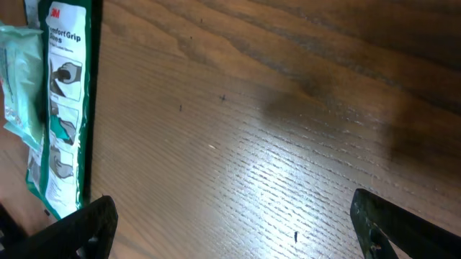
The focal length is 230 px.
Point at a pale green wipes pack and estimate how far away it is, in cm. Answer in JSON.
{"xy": [21, 45], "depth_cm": 23.1}
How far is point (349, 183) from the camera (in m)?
0.120
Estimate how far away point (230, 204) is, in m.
0.163
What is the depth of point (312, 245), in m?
0.136
